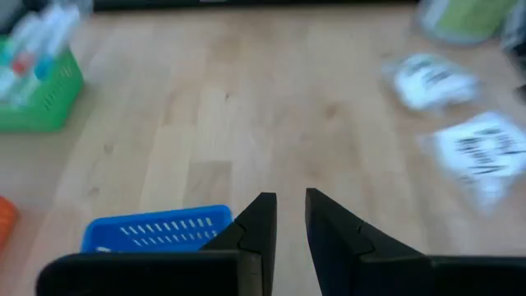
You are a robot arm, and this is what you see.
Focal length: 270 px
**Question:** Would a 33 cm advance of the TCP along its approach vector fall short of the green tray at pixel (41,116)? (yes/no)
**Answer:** no

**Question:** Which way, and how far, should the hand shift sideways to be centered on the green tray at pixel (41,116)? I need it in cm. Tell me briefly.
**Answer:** Probably 25.9 cm to the left.

